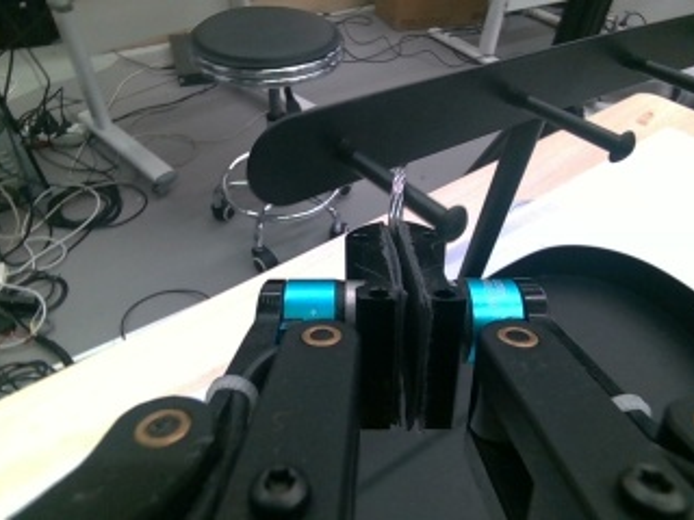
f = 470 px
<question>Out of the spot at pixel (142, 57) and the spot at pixel (124, 226), which is closer in?</question>
<answer>The spot at pixel (124, 226).</answer>
<question>For the log: distance between the spot at pixel (428, 59) and the spot at pixel (122, 135)?</question>
<answer>I'd say 1.40 m.</answer>
<question>The spot at pixel (81, 137) is how far from the spot at pixel (142, 57)?</question>
<answer>roughly 0.68 m</answer>
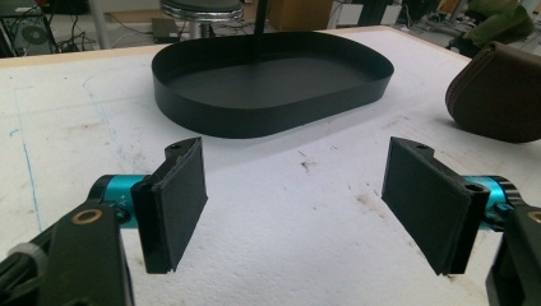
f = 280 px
<question>Out of the spot at pixel (467, 244) and the spot at pixel (438, 119), which is closer in?</question>
<answer>The spot at pixel (467, 244).</answer>
<question>For the log: distance between the spot at pixel (148, 56) and the spot at pixel (144, 233)?</question>
<answer>I'd say 0.31 m.</answer>
<question>The spot at pixel (438, 119) is how far from the spot at pixel (465, 35)?</question>
<answer>roughly 2.85 m</answer>
